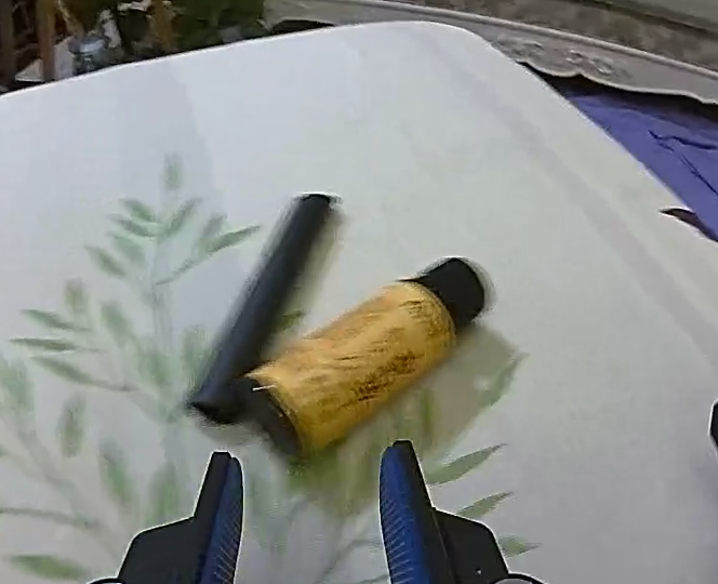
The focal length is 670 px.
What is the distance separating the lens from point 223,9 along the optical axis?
1332 millimetres

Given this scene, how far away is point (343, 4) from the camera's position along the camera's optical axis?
1.555 m

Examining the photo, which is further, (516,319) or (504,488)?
(516,319)

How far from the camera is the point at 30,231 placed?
214 millimetres

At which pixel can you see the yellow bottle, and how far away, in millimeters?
(367,367), 154 millimeters

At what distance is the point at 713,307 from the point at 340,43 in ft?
0.724

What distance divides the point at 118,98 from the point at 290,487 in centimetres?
20.9

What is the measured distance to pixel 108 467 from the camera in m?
0.152

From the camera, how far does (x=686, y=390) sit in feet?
0.577

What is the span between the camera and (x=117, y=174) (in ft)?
0.783

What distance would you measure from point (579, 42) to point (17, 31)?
1301 mm

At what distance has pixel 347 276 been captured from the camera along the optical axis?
20.3 cm

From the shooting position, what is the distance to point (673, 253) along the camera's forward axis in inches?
8.55

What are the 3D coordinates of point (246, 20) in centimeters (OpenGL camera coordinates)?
(-23.6, 59.0, -133.8)

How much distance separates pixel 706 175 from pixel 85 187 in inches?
58.39

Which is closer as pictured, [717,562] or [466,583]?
[466,583]

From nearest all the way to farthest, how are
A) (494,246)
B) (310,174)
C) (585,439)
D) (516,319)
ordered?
(585,439), (516,319), (494,246), (310,174)

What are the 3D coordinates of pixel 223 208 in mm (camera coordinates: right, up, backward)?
(-47, 29, -226)
